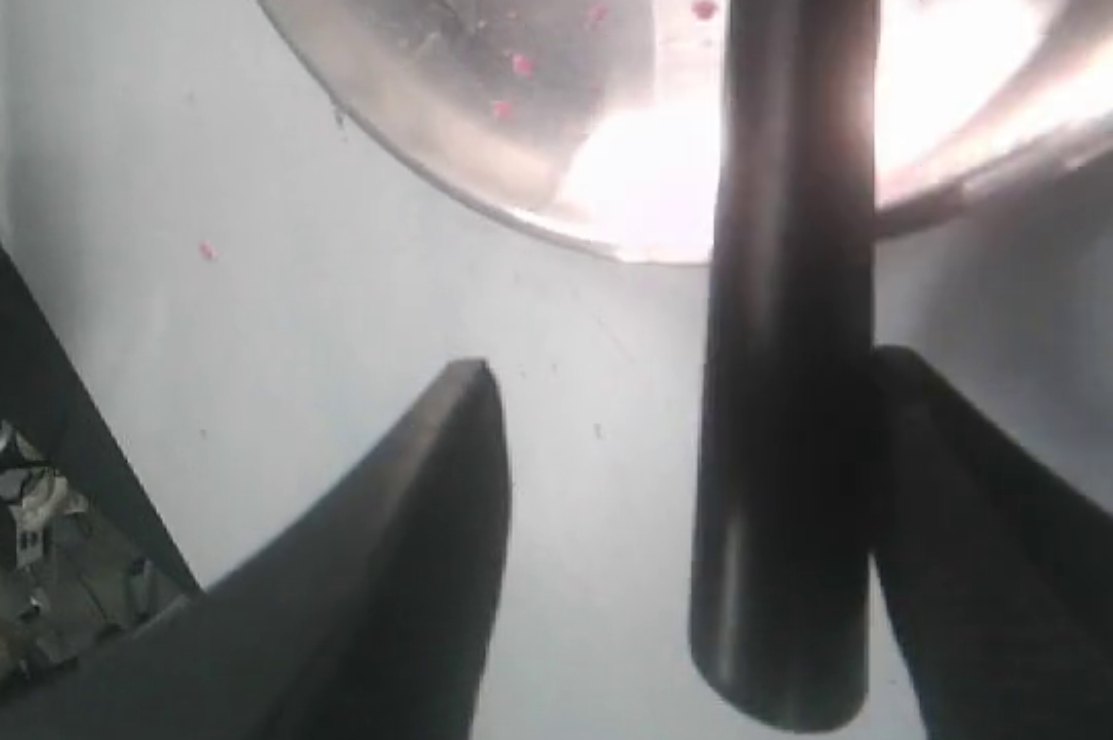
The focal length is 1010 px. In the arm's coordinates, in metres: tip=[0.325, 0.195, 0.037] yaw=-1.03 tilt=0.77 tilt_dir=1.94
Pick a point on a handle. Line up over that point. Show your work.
Handle: pixel (793, 389)
Spot straight below the gripper: (856, 408)
Offset right in the image ≈ 0.018 m, after correcting for the viewing angle (in raw pixels, the point is left of the landing spot)
Offset up in the image ≈ 0.021 m
Image right, in the arm's axes = (cos(yaw), sin(yaw)) = (cos(-1.03), sin(-1.03)) = (0.515, -0.857)
Image up, in the arm's axes = (-sin(yaw), cos(yaw)) = (0.857, 0.515)
Move = offset right * image right + offset up * image up = 0.018 * (0.515, -0.857) + 0.021 * (0.857, 0.515) = (0.027, -0.005) m
Target = tip + move = (0.325, 0.195) + (0.027, -0.005) = (0.352, 0.190) m
Length of the move = sqrt(0.027^2 + (-0.005)^2) = 0.027 m
Lined up before moving (within 0.02 m)? 0.027 >= 0.02, so no
